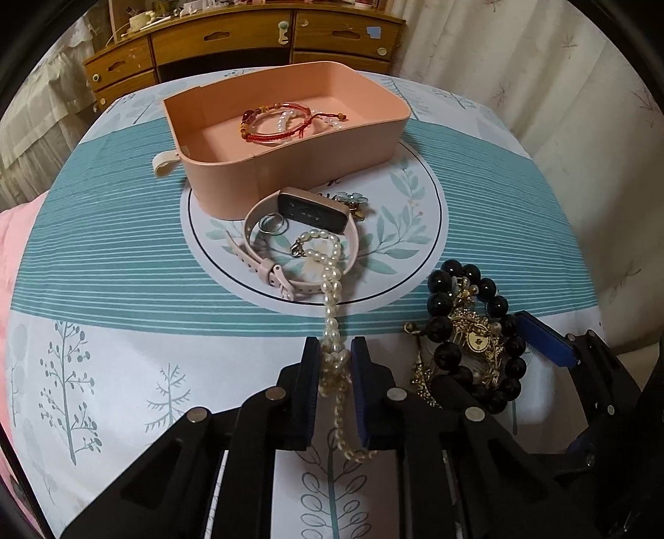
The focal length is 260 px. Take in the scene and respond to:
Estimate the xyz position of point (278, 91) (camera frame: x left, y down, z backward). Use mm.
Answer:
(51, -186, -197)

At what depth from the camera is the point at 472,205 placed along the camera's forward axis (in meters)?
0.192

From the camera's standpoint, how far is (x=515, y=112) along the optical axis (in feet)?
0.975

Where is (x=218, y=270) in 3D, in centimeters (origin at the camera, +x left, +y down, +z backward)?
(6.6, -0.6, -14.0)

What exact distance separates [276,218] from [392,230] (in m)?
0.077

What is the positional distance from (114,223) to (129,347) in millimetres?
101

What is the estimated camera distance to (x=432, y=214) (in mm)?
179

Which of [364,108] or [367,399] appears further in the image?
[364,108]

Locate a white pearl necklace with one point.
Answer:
(332, 286)

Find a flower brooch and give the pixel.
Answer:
[353,201]

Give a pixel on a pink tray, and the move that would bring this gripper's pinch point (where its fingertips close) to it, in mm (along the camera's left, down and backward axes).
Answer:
(291, 166), offset (23, -103, -9)

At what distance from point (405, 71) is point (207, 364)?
0.866 meters

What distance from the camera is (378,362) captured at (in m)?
0.132

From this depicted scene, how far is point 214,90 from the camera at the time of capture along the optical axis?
6.24 inches

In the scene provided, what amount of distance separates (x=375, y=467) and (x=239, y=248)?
0.476 ft

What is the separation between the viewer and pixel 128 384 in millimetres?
105

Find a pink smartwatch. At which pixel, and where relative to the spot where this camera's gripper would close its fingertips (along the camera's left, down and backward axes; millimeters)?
(311, 212), offset (11, -75, -15)

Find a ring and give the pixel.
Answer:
[272, 224]

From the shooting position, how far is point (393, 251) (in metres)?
0.161

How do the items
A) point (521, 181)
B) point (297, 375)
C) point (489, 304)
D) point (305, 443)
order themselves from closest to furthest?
point (305, 443) → point (297, 375) → point (489, 304) → point (521, 181)

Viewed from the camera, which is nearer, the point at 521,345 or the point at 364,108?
the point at 521,345

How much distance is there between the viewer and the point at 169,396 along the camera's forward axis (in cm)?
10.8

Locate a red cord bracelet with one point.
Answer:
[266,129]
